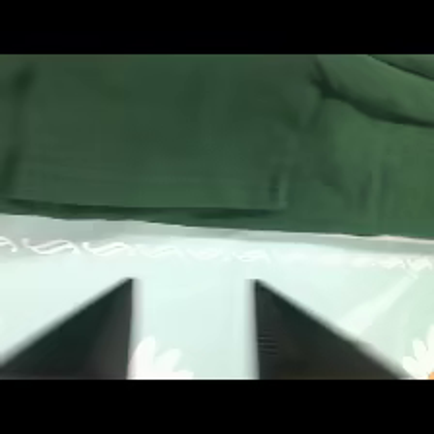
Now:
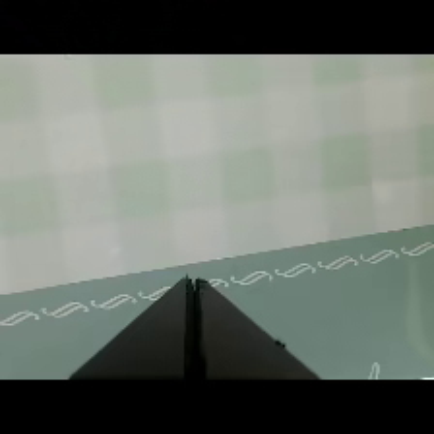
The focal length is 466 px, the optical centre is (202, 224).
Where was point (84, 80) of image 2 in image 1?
out of view
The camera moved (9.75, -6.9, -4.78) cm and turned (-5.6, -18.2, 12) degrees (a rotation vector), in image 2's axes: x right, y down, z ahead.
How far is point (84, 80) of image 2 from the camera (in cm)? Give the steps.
Match in image 1: out of view, so can't triangulate
Estimated depth ≈ 32.0 cm
